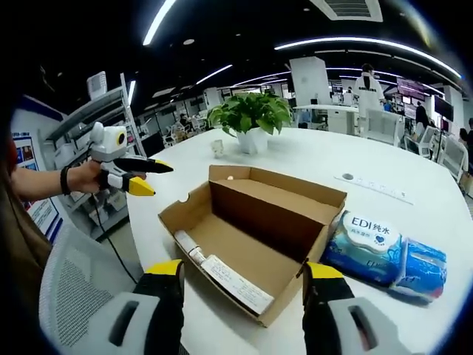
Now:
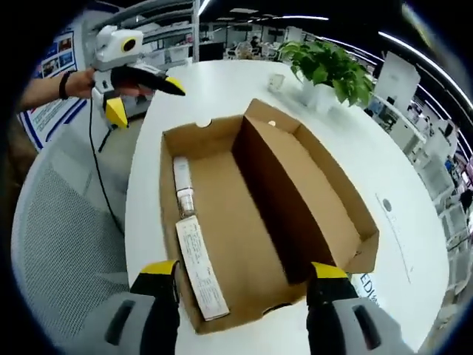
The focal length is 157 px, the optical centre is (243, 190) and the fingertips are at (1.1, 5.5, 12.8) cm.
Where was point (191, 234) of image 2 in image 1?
[215, 265]
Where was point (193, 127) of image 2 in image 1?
[178, 204]
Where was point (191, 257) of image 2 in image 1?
[223, 278]
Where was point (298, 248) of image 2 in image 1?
[295, 243]
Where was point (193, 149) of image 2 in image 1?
[185, 221]
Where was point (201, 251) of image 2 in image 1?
[228, 271]
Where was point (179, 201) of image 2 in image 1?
[194, 258]
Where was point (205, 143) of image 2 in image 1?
[191, 213]
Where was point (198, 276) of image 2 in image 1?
[235, 287]
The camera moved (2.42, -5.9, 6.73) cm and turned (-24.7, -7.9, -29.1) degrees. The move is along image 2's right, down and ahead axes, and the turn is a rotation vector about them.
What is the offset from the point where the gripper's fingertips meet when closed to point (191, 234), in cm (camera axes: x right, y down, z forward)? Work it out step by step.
In image 1: (215, 265)
Lens distortion: small
With the camera's turn undone = (215, 265) rotated by (24.7, 7.9, 29.1) degrees = (224, 179)
Parallax in y = 179 - 234 = -55 px
Pixels from centre = 179 - 190 = -11 px
Depth = (focal length * move down - pixels from centre * move ahead) / parallax = (157 * (-5.9) - (-11) * 6.73) / (-55) = (-926.3 - (-74.03)) / (-55) = -852.27 / (-55) = 15.5 cm
Right of the camera ~ -5.5 cm
Down from the camera ~ 4.6 cm
Offset = (right, down, depth) - fingertips = (-5.5, 4.6, 15.5) - (1.1, 5.5, 12.8) = (-6.6, -0.9, 2.7) cm
Would closing now pinch that exact spot? no
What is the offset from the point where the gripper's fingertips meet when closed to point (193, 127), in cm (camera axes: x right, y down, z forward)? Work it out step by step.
In image 1: (178, 204)
Lens distortion: small
With the camera's turn undone = (178, 204) rotated by (24.7, 7.9, 29.1) degrees = (216, 107)
Parallax in x = 216 - 193 = 23 px
Pixels from centre = 216 - 243 = -27 px
Depth = (focal length * move right - pixels from centre * move ahead) / parallax = (157 * 2.42 - (-27) * 6.73) / 23 = (379.94 - (-181.71)) / 23 = 561.65 / 23 = 24.4 cm
Right of the camera ~ -8.6 cm
Down from the camera ~ -10.9 cm
Offset = (right, down, depth) - fingertips = (-8.6, -10.9, 24.4) - (1.1, 5.5, 12.8) = (-9.7, -16.4, 11.6) cm
Would closing now pinch that exact spot? no
